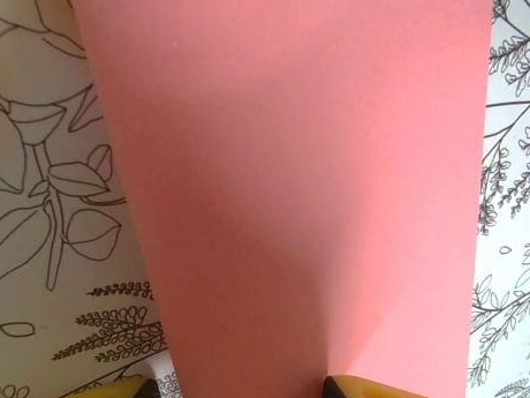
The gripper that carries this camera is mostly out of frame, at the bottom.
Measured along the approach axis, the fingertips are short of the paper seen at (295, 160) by 1.0 centimetres.
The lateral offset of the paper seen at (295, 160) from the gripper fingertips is 1.0 centimetres to the right.
